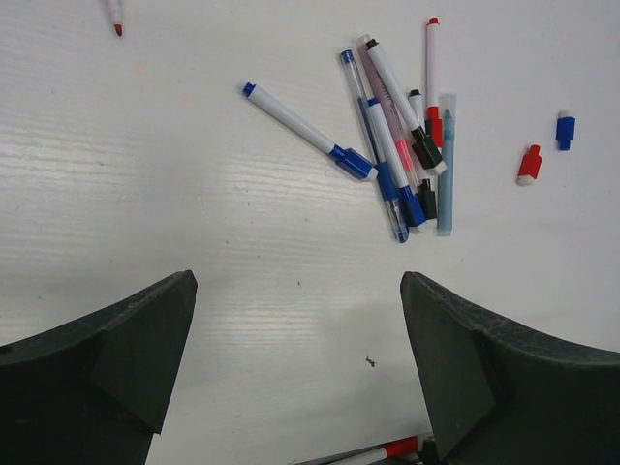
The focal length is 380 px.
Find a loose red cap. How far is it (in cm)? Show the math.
Position in the image: (528, 165)
Edges: (524, 185), (536, 144)
Apparent span = sqrt((536 - 524)**2 + (185 - 144)**2) = 43 px
Physical span ~ 4.1 cm
Depth = focal length * physical span / apparent span = 380 * 4.1 / 43 = 36.2 cm
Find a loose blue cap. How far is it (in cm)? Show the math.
Position in the image: (567, 129)
Edges: (563, 150), (566, 116)
Apparent span = sqrt((566 - 563)**2 + (150 - 116)**2) = 34 px
Physical span ~ 3.5 cm
Depth = focal length * physical span / apparent span = 380 * 3.5 / 34 = 39.1 cm
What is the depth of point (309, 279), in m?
0.272
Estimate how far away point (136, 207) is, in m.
0.218
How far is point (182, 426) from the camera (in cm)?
23.7
